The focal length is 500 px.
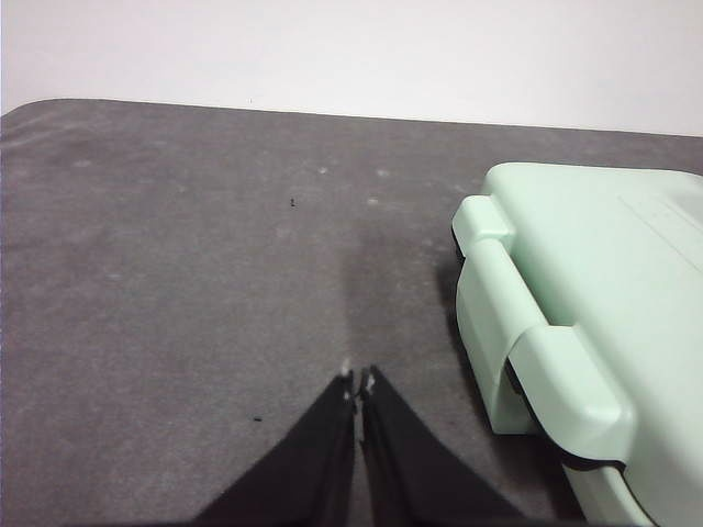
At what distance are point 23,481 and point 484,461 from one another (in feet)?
0.687

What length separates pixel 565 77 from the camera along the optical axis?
679 millimetres

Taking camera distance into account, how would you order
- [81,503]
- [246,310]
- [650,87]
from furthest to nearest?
[650,87] > [246,310] > [81,503]

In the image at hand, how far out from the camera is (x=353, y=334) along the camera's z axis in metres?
0.314

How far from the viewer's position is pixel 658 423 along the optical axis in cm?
16.2

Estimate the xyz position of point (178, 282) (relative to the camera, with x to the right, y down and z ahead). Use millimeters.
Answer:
(-124, 13, 343)

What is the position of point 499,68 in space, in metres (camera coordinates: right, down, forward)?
(0.186, -0.261, 0.667)

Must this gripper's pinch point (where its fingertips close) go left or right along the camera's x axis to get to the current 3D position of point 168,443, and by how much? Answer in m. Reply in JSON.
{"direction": "left", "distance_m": 0.092}

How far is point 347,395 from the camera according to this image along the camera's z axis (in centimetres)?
10.4

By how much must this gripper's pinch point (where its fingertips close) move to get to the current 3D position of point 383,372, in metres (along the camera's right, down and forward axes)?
(0.013, 0.033, 0.165)

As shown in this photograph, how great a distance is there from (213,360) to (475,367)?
0.482ft

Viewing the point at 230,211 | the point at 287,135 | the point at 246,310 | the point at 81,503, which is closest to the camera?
the point at 81,503

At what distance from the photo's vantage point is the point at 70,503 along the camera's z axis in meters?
0.211

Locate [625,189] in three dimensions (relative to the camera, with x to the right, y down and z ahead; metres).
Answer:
(0.165, -0.047, 0.312)

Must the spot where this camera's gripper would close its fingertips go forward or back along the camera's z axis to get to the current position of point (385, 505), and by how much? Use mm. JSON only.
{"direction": "back", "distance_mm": 31}

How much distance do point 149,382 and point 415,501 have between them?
235 millimetres

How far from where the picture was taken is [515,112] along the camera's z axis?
702 mm

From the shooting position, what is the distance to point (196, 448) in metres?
0.239

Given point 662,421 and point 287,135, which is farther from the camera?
point 287,135

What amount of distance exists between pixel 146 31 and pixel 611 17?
0.582 metres

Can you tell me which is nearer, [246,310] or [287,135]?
[246,310]

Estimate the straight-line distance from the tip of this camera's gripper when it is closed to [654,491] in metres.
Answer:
0.109

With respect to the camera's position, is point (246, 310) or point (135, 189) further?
point (135, 189)

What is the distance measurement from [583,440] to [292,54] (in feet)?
1.943

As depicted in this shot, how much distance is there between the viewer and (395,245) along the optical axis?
16.10 inches

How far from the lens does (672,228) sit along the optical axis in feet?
0.883

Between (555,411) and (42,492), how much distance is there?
0.214 meters
